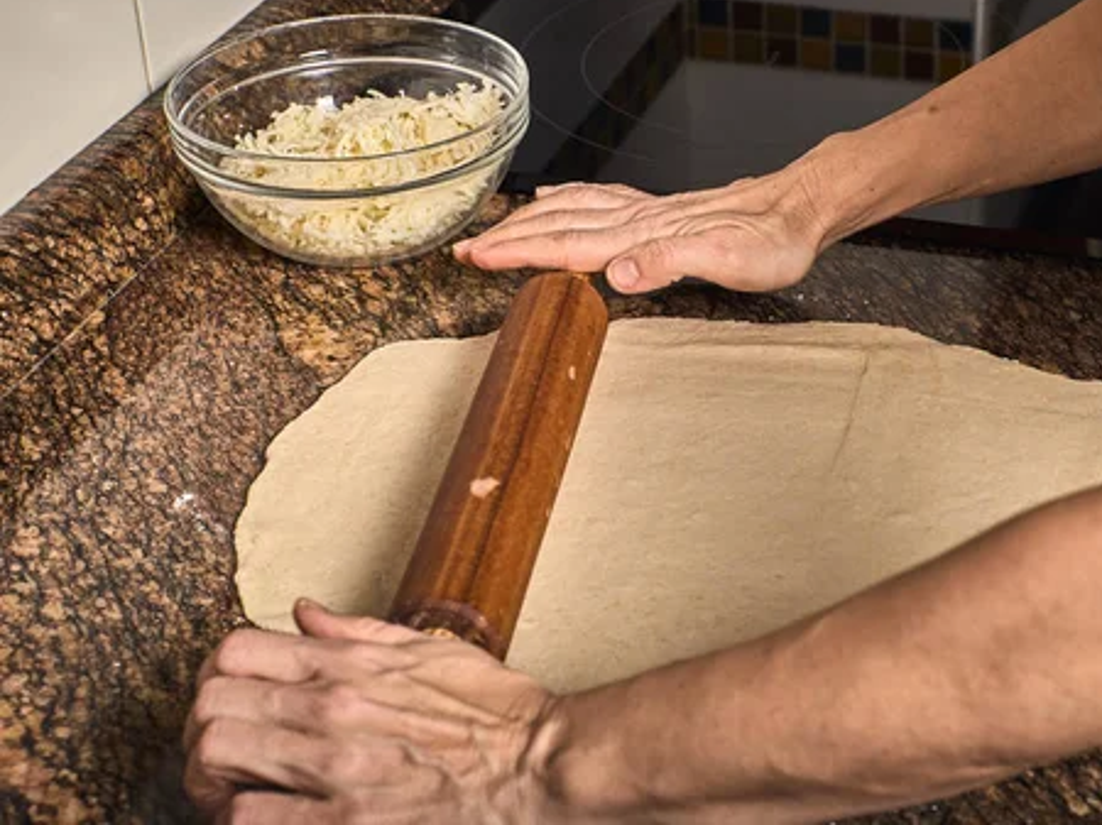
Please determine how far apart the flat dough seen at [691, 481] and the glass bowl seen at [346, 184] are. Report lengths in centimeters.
27
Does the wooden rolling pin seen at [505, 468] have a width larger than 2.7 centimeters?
Yes.
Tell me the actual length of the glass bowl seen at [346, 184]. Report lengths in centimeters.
20
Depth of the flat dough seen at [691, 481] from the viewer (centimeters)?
139
